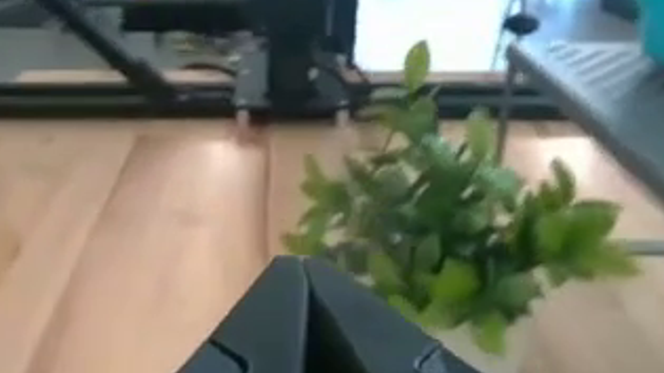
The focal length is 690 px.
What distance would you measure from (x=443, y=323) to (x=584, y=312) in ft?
0.66

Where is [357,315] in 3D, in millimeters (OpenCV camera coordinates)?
(3, 16, 88)

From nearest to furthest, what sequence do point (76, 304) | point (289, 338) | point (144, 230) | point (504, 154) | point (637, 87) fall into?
point (289, 338)
point (637, 87)
point (76, 304)
point (144, 230)
point (504, 154)

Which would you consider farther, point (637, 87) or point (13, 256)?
point (13, 256)

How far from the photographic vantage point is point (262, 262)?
1.606ft

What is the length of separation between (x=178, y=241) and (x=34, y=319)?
0.409 feet

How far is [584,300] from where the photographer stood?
47.2 centimetres

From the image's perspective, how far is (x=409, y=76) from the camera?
0.33 m

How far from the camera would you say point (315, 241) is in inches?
12.77

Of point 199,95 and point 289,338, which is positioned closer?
point 289,338

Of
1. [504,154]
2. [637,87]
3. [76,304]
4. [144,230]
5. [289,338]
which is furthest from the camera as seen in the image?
[504,154]

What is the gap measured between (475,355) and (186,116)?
0.49 metres

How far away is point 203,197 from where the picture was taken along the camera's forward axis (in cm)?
57.3

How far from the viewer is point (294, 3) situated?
2.271ft

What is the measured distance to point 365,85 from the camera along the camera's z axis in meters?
0.76

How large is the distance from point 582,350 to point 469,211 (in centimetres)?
16.9

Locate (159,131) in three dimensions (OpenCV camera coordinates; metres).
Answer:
(-0.182, -0.057, 0.699)

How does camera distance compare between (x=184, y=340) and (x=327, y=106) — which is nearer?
(x=184, y=340)

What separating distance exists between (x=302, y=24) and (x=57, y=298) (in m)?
0.39

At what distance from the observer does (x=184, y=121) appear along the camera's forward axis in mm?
724

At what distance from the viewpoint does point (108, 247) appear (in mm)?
495

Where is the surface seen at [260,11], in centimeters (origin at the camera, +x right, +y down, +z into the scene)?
(-7.6, -18.2, 70.2)

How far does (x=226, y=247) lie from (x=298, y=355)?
0.44m
